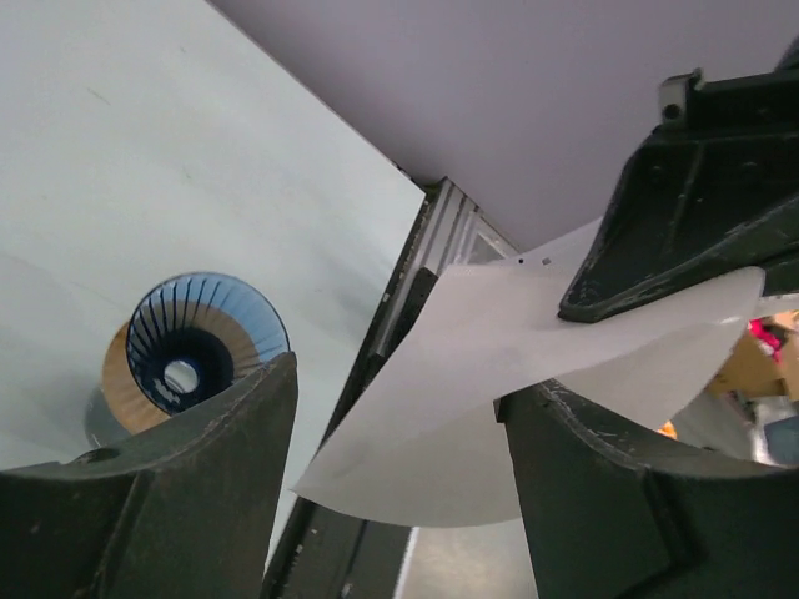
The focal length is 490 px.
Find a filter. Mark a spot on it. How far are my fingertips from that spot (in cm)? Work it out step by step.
Where the fingertips would meet: pixel (397, 361), depth ≈ 14.9 cm
Filter: pixel (204, 330), depth ≈ 33.8 cm
Forward = object depth - fingertip depth = 33.8 - 14.9 = 18.9 cm
Right of the fingertips ≈ -13.7 cm
Down from the fingertips ≈ 0.1 cm
Straight-line distance = sqrt(forward^2 + right^2 + down^2) = sqrt(18.9^2 + (-13.7)^2 + 0.1^2) = 23.3 cm
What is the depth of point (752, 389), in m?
3.123
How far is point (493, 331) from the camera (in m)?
0.164
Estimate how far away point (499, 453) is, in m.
0.144
